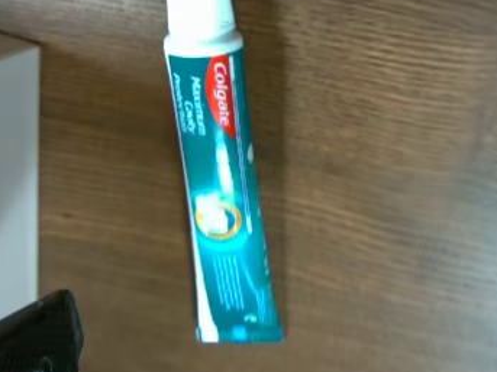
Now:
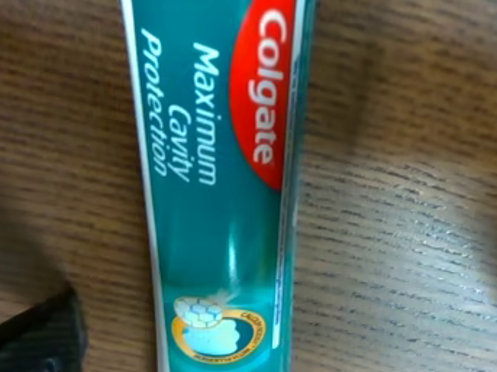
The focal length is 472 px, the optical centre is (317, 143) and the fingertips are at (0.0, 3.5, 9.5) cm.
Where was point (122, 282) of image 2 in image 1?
[175, 209]
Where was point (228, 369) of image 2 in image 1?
[226, 242]
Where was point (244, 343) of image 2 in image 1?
[231, 225]
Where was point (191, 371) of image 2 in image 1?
[207, 244]
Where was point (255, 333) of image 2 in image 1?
[236, 219]
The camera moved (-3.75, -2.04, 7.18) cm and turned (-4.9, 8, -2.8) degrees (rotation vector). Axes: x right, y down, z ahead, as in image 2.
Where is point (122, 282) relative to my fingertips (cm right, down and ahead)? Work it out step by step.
Match in image 1: (175, 209)
Lens distortion: small
With the camera's turn undone = (175, 209) rotated by (4.9, -8, 2.8) degrees = (99, 162)
Disparity in y = 162 - 282 = -120 px
Pixels from centre = 162 - 143 = 19 px
Depth = (focal length × move down - pixels from centre × move ahead) / disparity = (472 × (-2.04) - 19 × 7.18) / (-120) = (-962.88 - 136.42) / (-120) = -1099.3 / (-120) = 9.2 cm
Right of the camera = (x - centre x) × depth / focal length = (122 - 317) × 9.2 / 472 = -3.8 cm
Down from the camera = (y - centre y) × depth / focal length = (282 - 143) × 9.2 / 472 = 2.7 cm
Offset = (right, down, depth) - fingertips = (-3.8, 2.7, 9.2) - (0.0, 3.5, 9.5) = (-3.8, -0.8, -0.3) cm
Between the fingers? maybe
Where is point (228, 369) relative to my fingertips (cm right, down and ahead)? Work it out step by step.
Match in image 1: (226, 242)
Lens distortion: small
With the camera's turn undone = (226, 242) rotated by (4.9, -8, 2.8) degrees = (153, 197)
Disparity in y = 197 - 369 = -172 px
Pixels from centre = 197 - 143 = 54 px
Depth = (focal length × move down - pixels from centre × move ahead) / disparity = (472 × (-2.04) - 54 × 7.18) / (-172) = (-962.88 - 387.72) / (-172) = -1350.6 / (-172) = 7.9 cm
Right of the camera = (x - centre x) × depth / focal length = (228 - 317) × 7.9 / 472 = -1.5 cm
Down from the camera = (y - centre y) × depth / focal length = (369 - 143) × 7.9 / 472 = 3.8 cm
Offset = (right, down, depth) - fingertips = (-1.5, 3.8, 7.9) - (0.0, 3.5, 9.5) = (-1.5, 0.3, -1.6) cm
Between the fingers? yes
